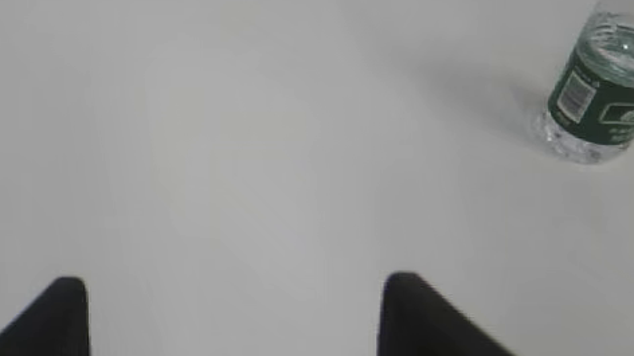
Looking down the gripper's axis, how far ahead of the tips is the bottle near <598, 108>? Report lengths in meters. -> Still 0.308 m.
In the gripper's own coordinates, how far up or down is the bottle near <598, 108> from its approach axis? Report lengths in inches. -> Go 2.6 in down.
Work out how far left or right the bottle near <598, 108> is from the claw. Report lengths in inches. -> It comes to 9.4 in to the right.
